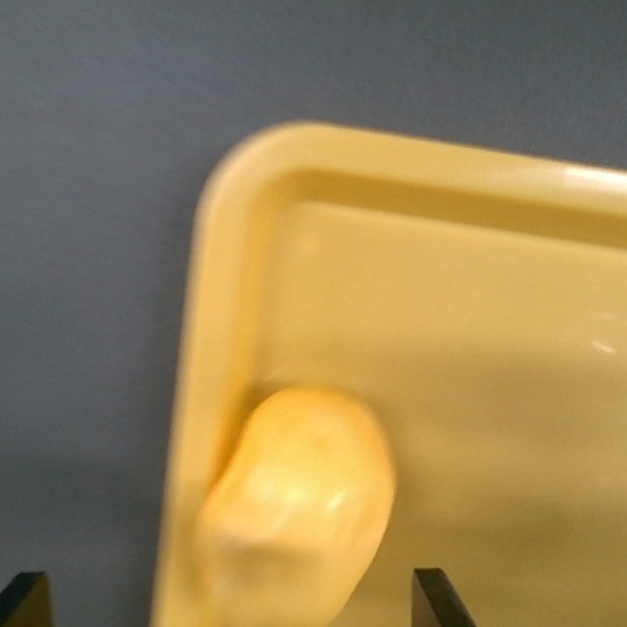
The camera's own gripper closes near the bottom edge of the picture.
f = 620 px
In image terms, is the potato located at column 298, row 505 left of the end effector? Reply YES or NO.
NO
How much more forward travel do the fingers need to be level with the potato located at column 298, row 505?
60 mm
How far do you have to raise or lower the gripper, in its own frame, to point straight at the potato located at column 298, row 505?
up by 11 mm
